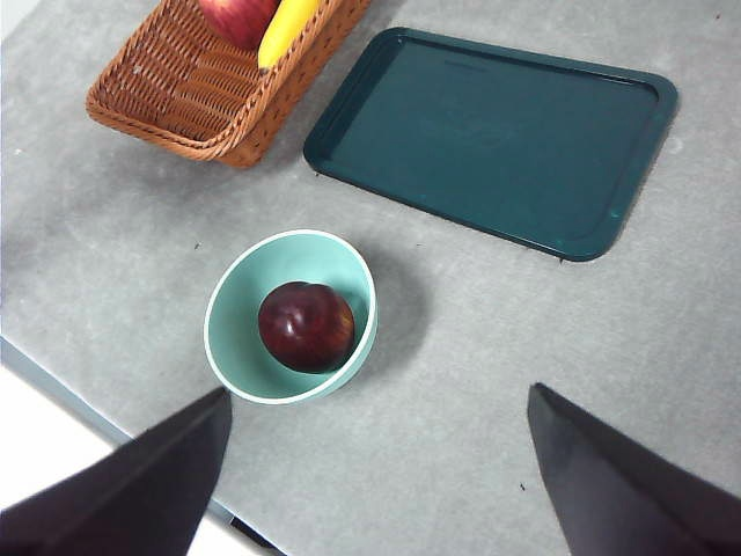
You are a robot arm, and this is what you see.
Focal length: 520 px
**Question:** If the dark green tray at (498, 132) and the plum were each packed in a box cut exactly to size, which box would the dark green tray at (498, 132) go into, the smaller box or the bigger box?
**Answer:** the bigger box

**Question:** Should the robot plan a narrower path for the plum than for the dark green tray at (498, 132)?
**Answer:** yes

